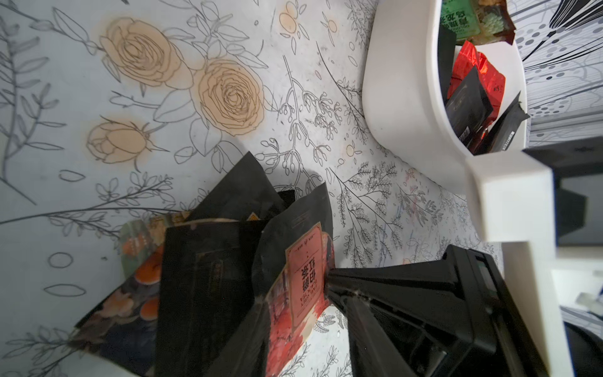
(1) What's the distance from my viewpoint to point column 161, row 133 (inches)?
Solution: 3.9
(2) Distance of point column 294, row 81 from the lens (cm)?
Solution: 14.2
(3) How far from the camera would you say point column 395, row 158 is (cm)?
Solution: 21.2
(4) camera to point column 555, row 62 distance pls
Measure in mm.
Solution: 490
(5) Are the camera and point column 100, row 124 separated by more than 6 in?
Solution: Nope.
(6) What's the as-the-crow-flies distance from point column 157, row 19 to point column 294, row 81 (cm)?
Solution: 7.6
